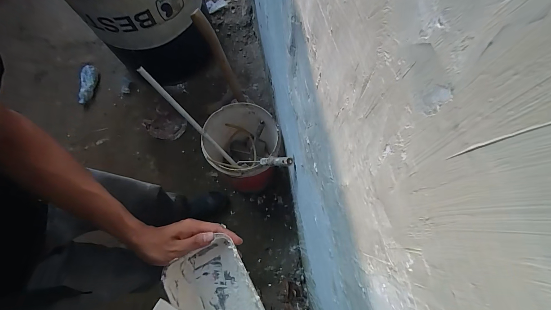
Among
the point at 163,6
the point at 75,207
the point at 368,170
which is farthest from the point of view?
the point at 163,6

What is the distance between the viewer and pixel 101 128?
1.536 metres

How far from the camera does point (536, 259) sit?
0.329 ft

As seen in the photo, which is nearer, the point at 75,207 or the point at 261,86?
the point at 75,207

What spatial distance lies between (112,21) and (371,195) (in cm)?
130.6

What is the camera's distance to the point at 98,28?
3.835 feet

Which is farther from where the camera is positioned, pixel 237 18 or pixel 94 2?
pixel 237 18

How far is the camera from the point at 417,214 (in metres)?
0.176

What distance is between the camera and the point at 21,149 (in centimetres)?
33.9

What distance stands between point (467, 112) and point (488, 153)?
0.067 ft

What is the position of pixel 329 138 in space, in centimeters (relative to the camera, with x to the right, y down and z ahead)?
(7.7, -2.4, 37.5)

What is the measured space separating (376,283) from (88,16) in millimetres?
1427

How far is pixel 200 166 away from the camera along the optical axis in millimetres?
1424

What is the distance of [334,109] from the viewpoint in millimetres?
325

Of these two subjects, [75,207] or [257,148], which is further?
[257,148]

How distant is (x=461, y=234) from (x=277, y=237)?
4.052 ft

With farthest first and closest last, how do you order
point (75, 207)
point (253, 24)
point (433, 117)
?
point (253, 24)
point (75, 207)
point (433, 117)

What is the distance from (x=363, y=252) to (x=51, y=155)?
43.0cm

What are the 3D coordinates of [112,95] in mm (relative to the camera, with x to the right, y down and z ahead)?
(-999, -364, 1589)

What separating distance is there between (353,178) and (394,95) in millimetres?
134

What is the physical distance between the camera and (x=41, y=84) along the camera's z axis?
155.5 cm

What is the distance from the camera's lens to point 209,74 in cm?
152.2

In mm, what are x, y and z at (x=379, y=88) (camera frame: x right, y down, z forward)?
(80, -51, 198)
